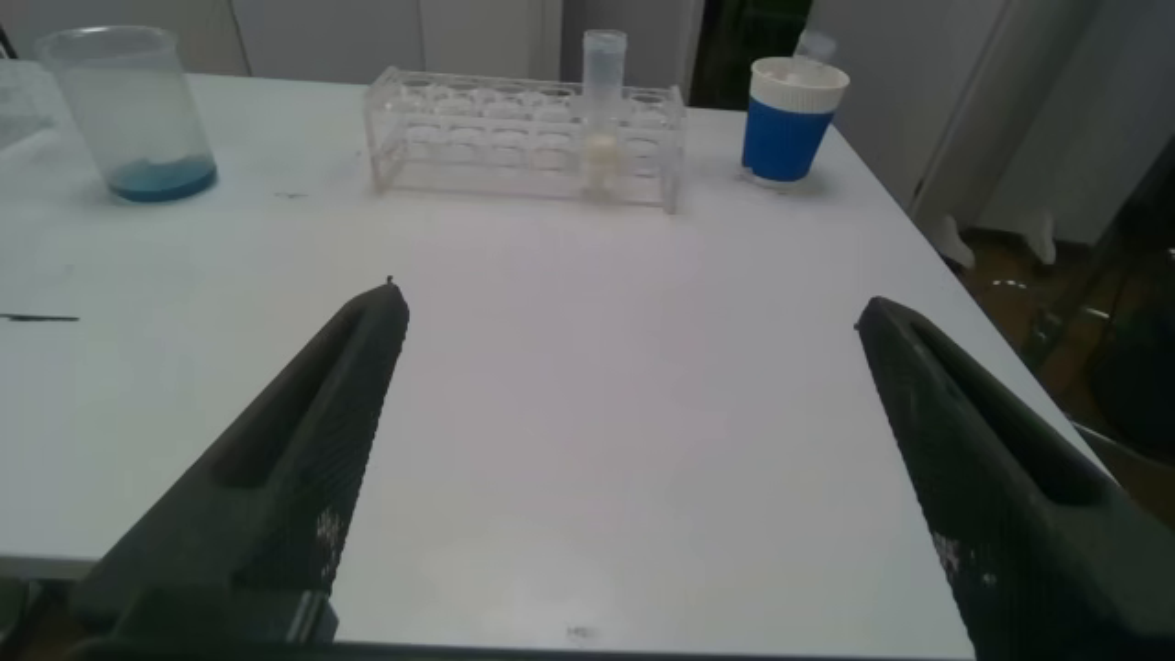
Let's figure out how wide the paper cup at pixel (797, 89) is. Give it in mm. 63 mm
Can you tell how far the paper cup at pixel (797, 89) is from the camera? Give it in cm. 45.8 cm
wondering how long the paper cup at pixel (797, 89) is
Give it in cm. 10.0 cm
